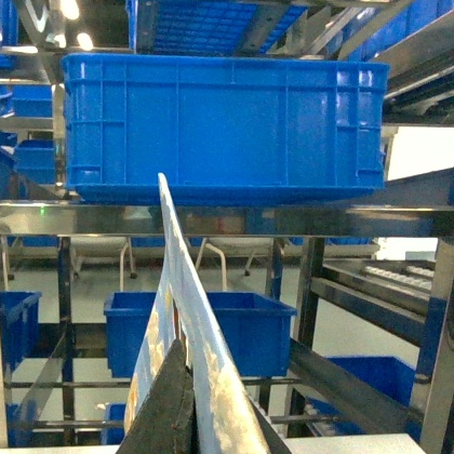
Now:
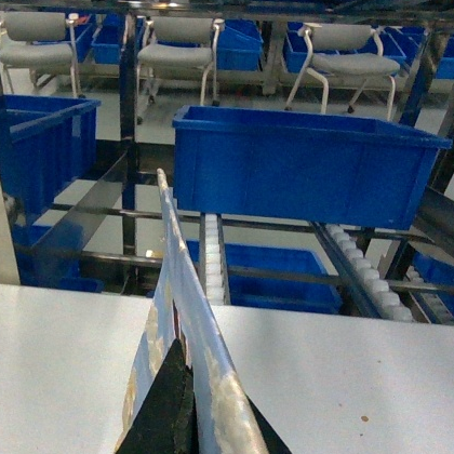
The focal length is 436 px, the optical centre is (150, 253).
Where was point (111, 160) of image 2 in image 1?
[54, 340]
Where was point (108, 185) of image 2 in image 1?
[54, 361]
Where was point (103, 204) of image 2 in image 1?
[51, 379]
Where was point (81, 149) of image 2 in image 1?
[28, 332]
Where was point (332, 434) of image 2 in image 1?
out of view
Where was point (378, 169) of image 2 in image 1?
[255, 333]
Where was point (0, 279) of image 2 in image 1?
out of view
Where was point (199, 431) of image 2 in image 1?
on the gripper
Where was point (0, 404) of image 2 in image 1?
out of view
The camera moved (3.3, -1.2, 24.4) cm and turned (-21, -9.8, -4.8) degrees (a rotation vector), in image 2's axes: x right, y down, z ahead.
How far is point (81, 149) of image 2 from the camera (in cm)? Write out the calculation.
Match in image 1: (28, 332)
Lens distortion: small
With the camera's turn undone = (28, 332) rotated by (21, 9.8, 4.8) degrees = (106, 163)
Parallax in x = 106 - 81 = 25 px
Pixels from centre = 106 - 150 = -44 px
Depth = (focal length * move right - pixels from centre * move ahead) / parallax = (436 * 3.3 - (-44) * 24.4) / 25 = (1438.8 - (-1073.6)) / 25 = 2512.4 / 25 = 100.5 cm
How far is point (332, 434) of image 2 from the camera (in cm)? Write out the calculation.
Match in image 1: out of view, so can't triangulate
Depth by eye: about 31.9 cm
